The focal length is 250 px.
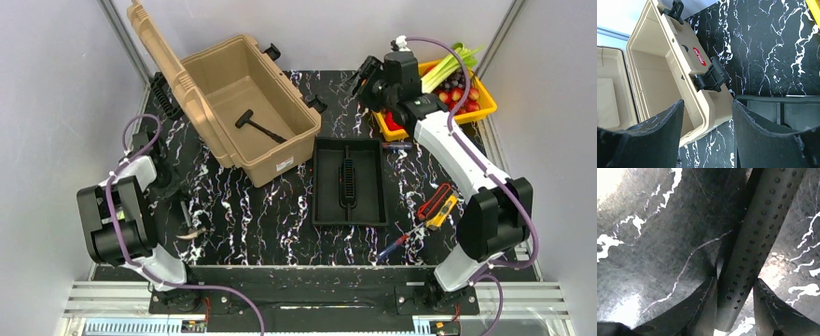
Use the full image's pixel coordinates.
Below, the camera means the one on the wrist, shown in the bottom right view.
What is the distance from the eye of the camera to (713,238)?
0.445ft

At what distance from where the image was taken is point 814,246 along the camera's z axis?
0.462 feet

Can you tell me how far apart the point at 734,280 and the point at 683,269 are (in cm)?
3.0

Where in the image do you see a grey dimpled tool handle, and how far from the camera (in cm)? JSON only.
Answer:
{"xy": [769, 211], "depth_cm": 11.6}

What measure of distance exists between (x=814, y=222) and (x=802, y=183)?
0.02 meters

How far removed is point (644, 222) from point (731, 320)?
0.258 ft

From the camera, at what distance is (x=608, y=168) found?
0.12 metres

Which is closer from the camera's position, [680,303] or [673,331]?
[673,331]

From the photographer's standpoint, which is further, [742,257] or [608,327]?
[742,257]

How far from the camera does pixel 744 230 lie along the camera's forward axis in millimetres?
125

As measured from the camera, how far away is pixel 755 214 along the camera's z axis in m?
0.12

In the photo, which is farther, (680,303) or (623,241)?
(623,241)

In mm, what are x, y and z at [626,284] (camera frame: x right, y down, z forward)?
(-47, 19, 150)

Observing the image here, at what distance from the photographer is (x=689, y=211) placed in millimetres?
127

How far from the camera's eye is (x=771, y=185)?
0.11m

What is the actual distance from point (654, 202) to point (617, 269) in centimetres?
4.6

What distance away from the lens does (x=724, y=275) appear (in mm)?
143

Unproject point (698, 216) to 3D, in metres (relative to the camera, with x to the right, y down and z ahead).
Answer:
(-0.005, -0.018, 0.129)
